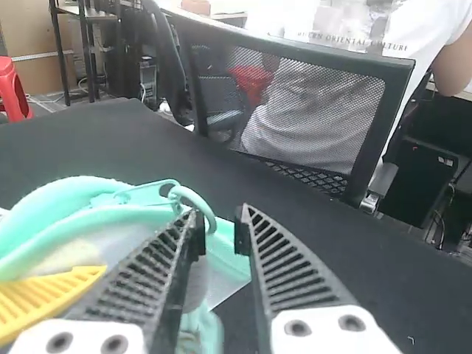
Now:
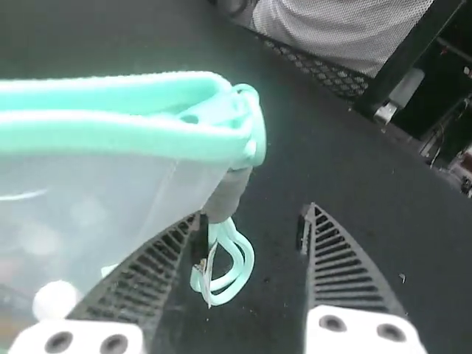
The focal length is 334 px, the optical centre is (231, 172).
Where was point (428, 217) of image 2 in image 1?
[424, 284]
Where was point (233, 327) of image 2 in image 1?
out of view
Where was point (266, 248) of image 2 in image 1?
hidden
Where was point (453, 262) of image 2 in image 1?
[457, 323]
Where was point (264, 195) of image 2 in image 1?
hidden
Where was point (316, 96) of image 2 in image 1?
[305, 191]
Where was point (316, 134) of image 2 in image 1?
[308, 221]
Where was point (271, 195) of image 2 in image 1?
hidden
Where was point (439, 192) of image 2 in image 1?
[430, 261]
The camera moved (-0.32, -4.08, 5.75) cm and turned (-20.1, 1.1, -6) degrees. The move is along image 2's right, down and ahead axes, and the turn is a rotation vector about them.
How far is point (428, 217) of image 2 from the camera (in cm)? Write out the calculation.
Same point in image 1: (424, 284)
Lens distortion: small
With the camera's turn undone = (424, 284) rotated by (20.1, -1.1, 6) degrees = (398, 180)
Parallax in y = 180 - 217 = -37 px
Pixels from centre = 180 - 172 = 8 px
Depth = (focal length * move down - pixels from centre * move ahead) / parallax = (334 * (-4.08) - 8 * 5.75) / (-37) = (-1362.72 - 46) / (-37) = -1408.72 / (-37) = 38.1 cm
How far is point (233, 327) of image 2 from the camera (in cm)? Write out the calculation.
Same point in image 1: out of view, so can't triangulate
Depth ~ 26.2 cm
